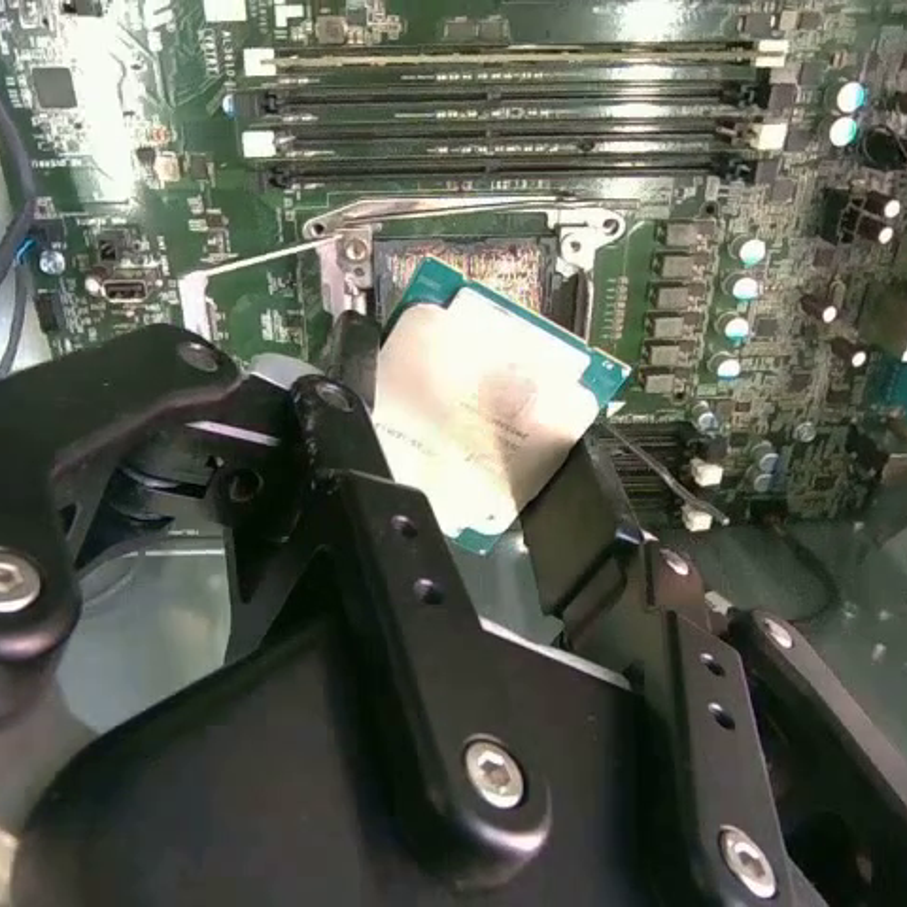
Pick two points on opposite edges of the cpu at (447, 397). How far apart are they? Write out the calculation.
Real size ≈ 4.2 cm
Endpoints: (378, 358), (561, 463)
Size in the image = √((561 − 378)² + (463 − 358)²) = 211 px
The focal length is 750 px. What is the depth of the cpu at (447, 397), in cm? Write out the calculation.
Distance = focal length × real size ÷ size in the image = 750 × 4.2 ÷ 211 = 14.9 cm
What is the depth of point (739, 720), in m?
0.087
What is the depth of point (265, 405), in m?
0.113
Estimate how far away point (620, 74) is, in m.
0.219
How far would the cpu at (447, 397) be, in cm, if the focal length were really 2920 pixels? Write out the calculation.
Distance = focal length × real size ÷ size in the image = 2920 × 4.2 ÷ 211 = 58.1 cm
